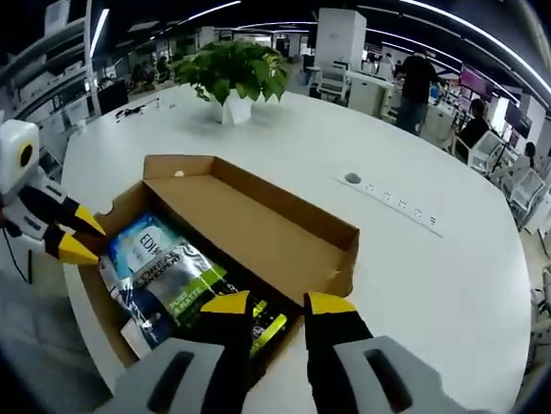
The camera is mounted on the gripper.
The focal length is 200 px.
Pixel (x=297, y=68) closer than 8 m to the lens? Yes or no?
yes

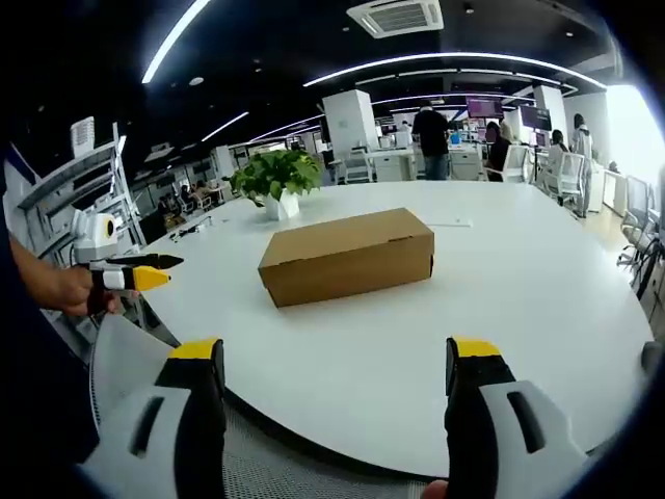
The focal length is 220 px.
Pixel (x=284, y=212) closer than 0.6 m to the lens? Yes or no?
no

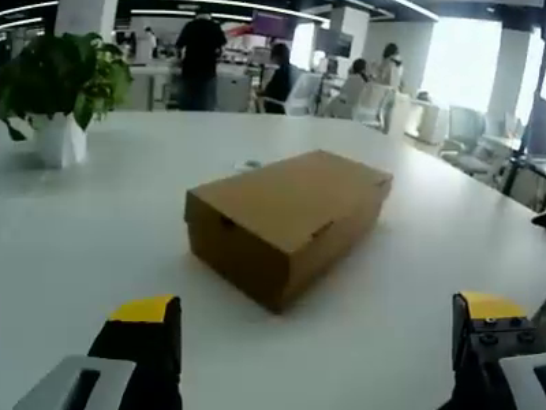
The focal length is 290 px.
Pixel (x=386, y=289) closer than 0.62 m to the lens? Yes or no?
yes

